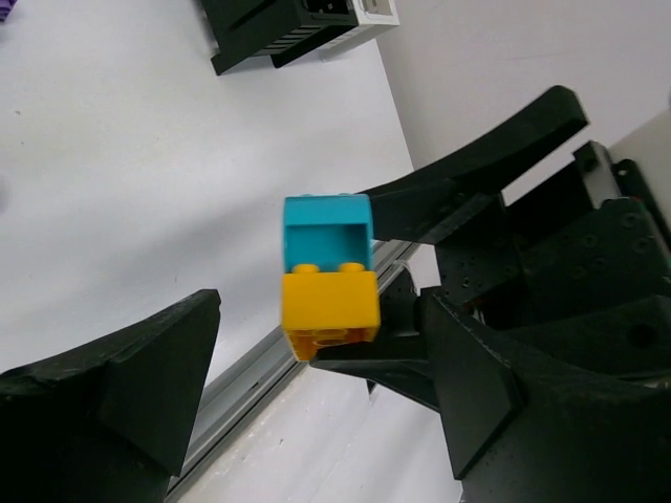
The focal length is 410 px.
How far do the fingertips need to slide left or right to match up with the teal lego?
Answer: 0.3 cm to the right.
